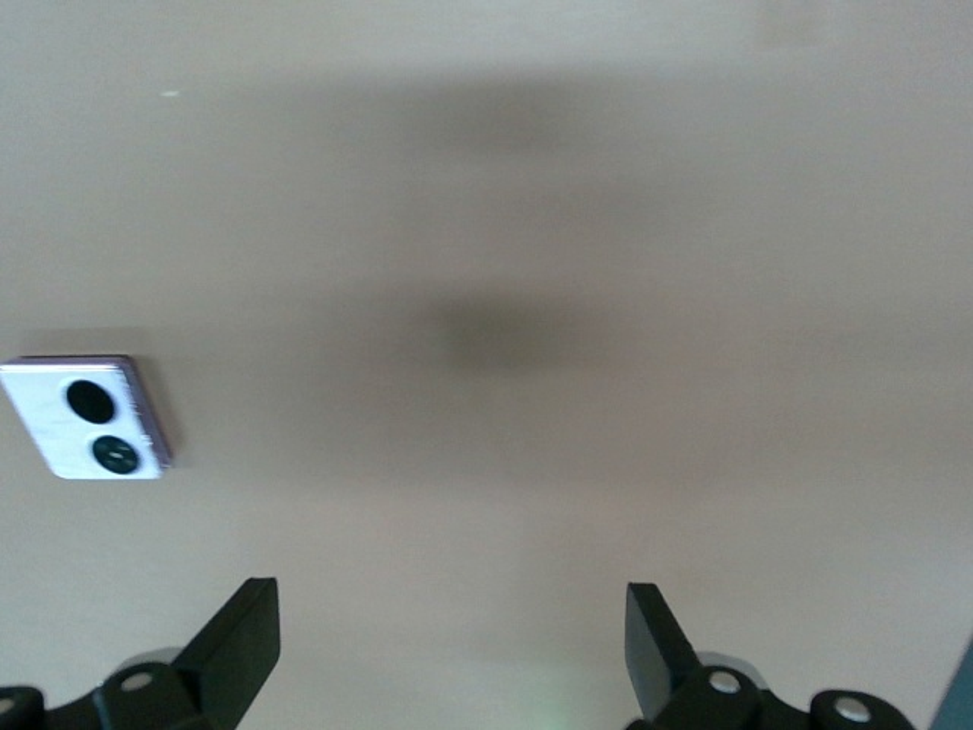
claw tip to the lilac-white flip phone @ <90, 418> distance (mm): 311
